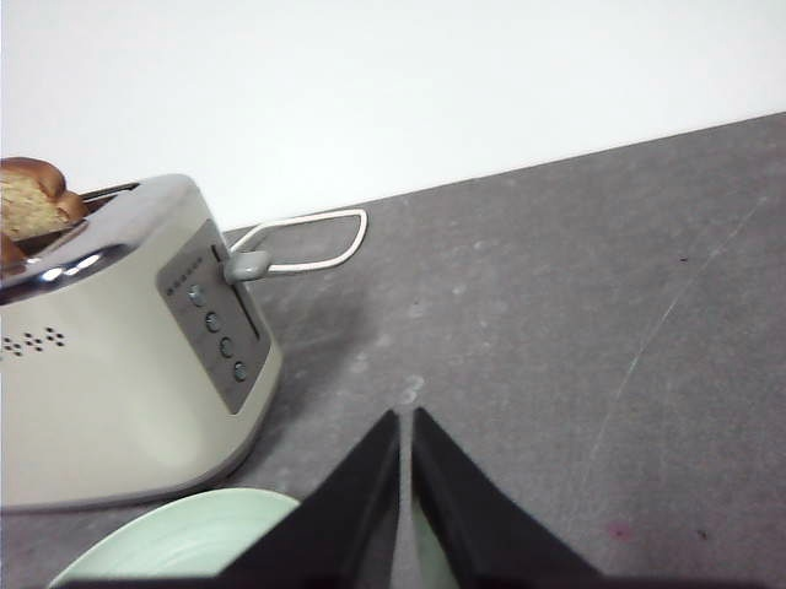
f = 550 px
**Question:** side-to-side offset of the plate @ (186, 535) from fingertips
No need to be exact.
**Answer:** Maybe 13 cm left.

**Question:** How far ahead of the fingertips is the plate @ (186, 535), measured along the gripper's pointing direction? No need to be exact.
**Answer:** Close to 16 cm.

